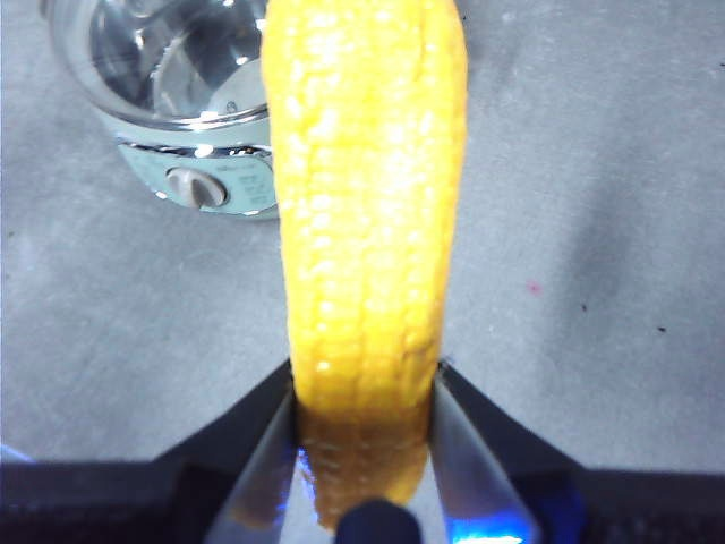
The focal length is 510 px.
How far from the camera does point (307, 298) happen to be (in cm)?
11.8

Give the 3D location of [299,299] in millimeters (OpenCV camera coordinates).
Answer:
(-17, 7, 119)

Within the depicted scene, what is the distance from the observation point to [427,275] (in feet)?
0.384

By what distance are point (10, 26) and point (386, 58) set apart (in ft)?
2.116

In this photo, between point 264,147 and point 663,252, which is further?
point 663,252

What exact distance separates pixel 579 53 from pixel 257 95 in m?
0.290

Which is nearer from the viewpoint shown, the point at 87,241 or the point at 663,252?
the point at 663,252

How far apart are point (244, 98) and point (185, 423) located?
414 millimetres

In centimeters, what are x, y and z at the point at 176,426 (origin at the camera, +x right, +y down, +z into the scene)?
(-3.8, 3.0, 9.9)

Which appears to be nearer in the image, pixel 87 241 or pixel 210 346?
pixel 210 346

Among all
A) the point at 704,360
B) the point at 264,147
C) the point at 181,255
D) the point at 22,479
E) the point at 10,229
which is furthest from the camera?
the point at 10,229

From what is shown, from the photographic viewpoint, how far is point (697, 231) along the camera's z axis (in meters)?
0.383

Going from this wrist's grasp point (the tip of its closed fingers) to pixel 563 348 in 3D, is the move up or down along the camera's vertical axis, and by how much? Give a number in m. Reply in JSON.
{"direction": "down", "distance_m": 0.030}

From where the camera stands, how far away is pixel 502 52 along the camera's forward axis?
1.528ft

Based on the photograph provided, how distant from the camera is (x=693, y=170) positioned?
401 mm

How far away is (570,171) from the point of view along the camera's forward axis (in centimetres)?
41.4

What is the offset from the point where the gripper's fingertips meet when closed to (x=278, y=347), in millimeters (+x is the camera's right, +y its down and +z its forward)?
(-71, 33, 255)

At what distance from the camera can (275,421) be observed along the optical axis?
0.120 meters

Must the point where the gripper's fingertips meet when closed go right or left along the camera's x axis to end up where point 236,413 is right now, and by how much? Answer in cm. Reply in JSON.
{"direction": "left", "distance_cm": 3.3}

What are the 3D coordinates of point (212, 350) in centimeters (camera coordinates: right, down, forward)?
(-12.3, 6.2, 39.4)

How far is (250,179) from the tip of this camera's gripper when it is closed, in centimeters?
24.2

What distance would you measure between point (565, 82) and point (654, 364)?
0.247m

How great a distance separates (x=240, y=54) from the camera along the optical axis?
460mm

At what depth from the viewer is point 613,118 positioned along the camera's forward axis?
0.427m

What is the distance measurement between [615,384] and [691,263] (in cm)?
11.0

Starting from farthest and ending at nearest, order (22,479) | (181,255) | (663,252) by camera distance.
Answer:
(181,255) > (663,252) > (22,479)

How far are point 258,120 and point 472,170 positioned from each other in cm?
19.3
